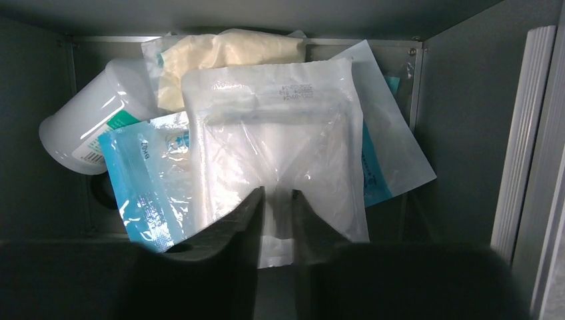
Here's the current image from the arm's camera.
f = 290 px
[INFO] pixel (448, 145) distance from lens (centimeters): 15
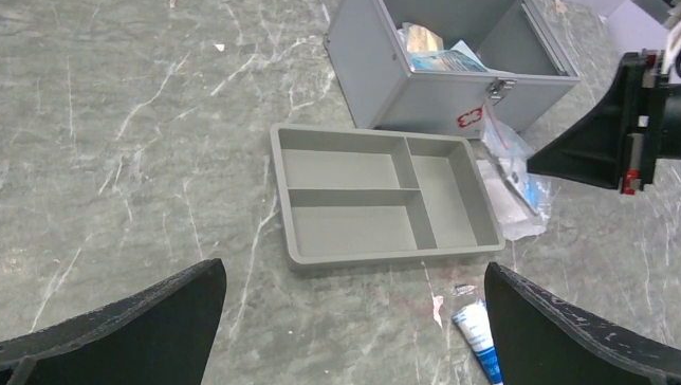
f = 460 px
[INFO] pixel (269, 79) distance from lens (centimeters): 51
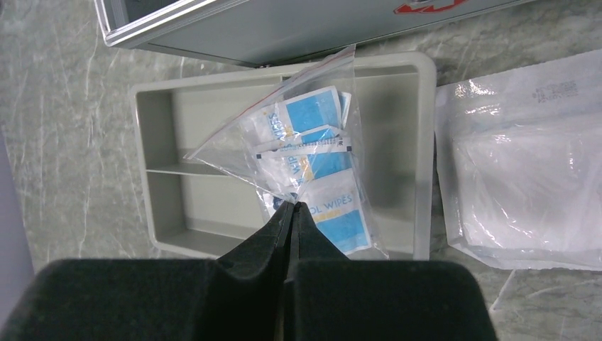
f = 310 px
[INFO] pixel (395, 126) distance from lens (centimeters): 20
